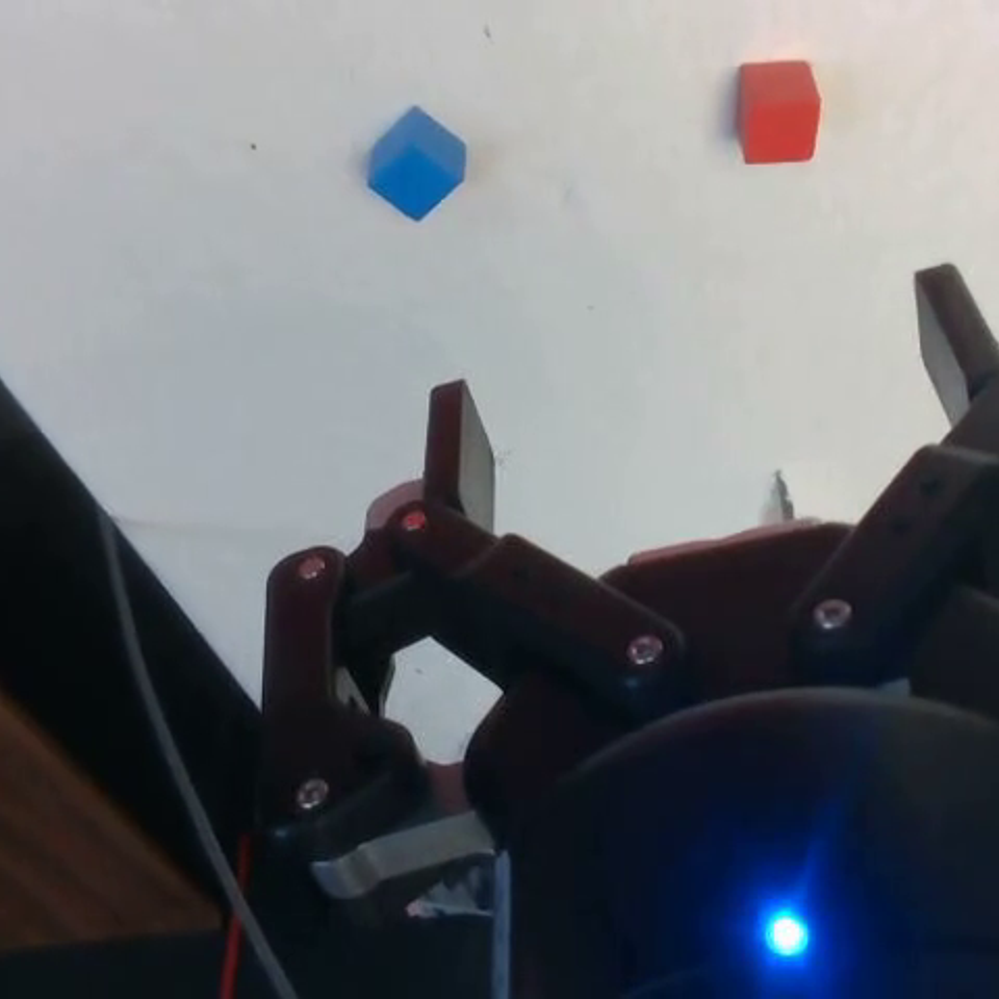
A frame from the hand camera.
Operator: With the origin at the small red cube at (779, 92) and x increasing to the right in the image, is the small blue cube at (417, 161)'s x coordinate positive or negative?
Robot: negative
Operator: To line the small blue cube at (417, 161) up vertically with the small red cube at (779, 92) in the picture, must the small blue cube at (417, 161) slide to the right?
Robot: yes
